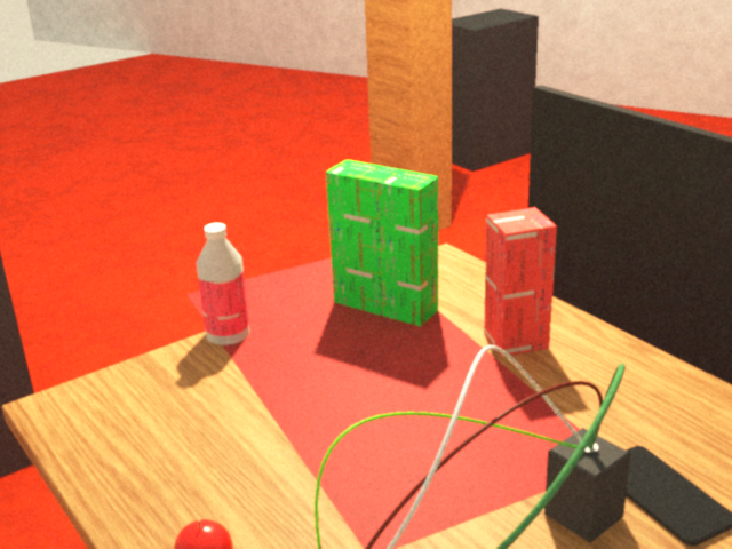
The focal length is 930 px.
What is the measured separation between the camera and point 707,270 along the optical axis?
149.5cm

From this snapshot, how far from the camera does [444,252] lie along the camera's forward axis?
1.65 m

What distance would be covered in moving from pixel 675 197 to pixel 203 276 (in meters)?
0.76

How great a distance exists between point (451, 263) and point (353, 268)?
0.23 meters

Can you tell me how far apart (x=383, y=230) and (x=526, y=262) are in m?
0.23

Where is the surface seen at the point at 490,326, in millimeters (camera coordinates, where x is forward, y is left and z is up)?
(1364, -181, -76)

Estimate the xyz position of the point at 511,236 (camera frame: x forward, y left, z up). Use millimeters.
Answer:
(1252, -195, 51)

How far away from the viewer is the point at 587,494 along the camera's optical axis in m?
0.98

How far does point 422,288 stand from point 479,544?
47.6cm

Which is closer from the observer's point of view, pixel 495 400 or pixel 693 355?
pixel 495 400

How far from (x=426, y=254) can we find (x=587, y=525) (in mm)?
509

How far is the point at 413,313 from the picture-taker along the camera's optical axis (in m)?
1.42

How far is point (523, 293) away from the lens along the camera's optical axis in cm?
129.7

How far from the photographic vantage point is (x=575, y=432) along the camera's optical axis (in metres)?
0.99

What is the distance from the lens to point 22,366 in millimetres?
2060

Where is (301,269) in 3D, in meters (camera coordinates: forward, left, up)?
(1.609, 0.111, 0.009)

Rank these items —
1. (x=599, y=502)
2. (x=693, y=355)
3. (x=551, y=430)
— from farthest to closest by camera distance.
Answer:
(x=693, y=355), (x=551, y=430), (x=599, y=502)

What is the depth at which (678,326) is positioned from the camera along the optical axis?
5.175 ft

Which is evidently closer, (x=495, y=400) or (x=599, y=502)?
(x=599, y=502)

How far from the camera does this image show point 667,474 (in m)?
1.08

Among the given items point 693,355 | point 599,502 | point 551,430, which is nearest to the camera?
point 599,502

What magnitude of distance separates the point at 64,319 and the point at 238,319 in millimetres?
1570
